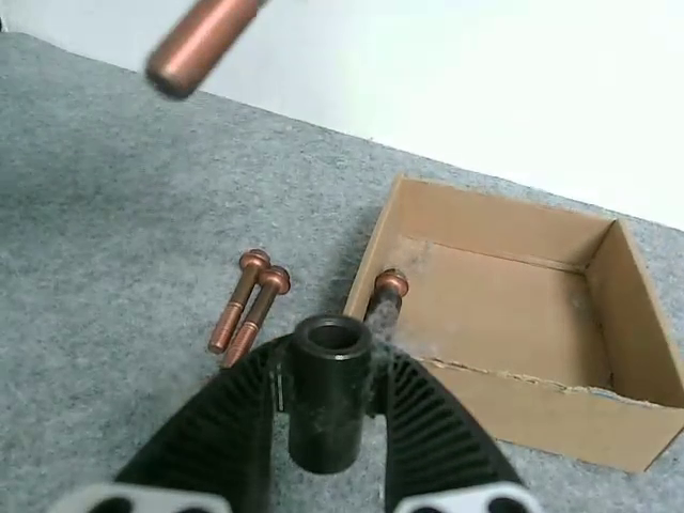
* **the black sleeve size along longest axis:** 0.040 metres.
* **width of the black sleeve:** 0.024 metres.
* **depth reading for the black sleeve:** 0.106 metres.
